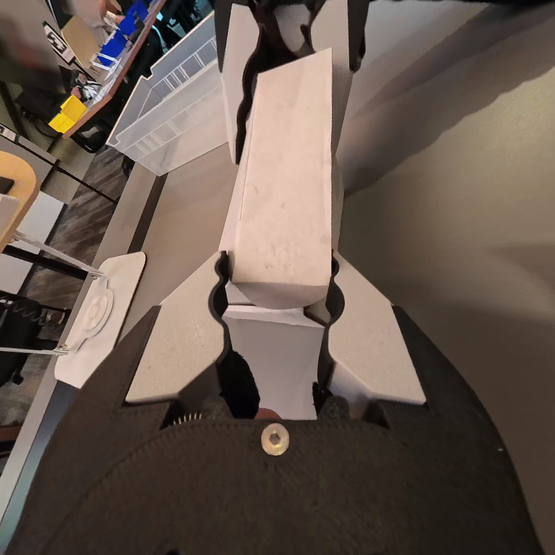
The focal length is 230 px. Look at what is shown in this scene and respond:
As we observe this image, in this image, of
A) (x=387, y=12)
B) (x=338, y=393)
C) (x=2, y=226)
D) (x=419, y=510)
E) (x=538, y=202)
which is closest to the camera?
(x=419, y=510)

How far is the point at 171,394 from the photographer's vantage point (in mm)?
61

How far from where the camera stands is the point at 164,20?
257.8 centimetres

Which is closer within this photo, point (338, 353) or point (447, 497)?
point (447, 497)

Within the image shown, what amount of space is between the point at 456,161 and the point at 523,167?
0.142ft

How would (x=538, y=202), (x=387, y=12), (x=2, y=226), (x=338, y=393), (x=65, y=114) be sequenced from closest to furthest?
(x=338, y=393), (x=538, y=202), (x=2, y=226), (x=387, y=12), (x=65, y=114)

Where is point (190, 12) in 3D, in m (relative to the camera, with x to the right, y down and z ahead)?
(-1.172, -3.576, 3.143)

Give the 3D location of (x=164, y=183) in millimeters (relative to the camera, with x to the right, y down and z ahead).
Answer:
(-237, -195, 486)

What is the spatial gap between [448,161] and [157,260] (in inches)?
15.66

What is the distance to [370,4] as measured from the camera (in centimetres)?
35.8

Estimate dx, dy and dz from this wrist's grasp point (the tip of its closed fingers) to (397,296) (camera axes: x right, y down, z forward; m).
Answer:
(0.095, 0.030, 0.033)

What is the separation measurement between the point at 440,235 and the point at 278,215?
14.4cm

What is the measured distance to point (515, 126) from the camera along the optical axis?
189 mm

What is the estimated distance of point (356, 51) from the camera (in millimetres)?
156

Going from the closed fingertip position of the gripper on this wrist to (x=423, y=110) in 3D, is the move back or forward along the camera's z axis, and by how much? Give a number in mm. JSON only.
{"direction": "forward", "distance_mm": 86}

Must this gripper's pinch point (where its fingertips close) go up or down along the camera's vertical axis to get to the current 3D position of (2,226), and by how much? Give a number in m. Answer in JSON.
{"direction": "up", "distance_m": 0.047}

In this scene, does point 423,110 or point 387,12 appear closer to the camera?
point 423,110

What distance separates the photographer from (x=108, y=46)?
208.7cm

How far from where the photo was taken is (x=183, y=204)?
0.411 metres

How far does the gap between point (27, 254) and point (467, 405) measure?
2.123 metres

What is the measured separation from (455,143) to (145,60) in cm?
288.3

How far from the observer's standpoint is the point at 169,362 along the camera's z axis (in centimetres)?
6.9

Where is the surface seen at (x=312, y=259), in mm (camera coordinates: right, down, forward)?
(17, -9, 112)

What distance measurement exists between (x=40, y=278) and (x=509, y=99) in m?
4.576

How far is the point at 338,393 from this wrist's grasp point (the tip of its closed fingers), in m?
0.097

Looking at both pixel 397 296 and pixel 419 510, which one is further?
pixel 397 296

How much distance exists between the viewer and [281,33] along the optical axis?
18.2cm
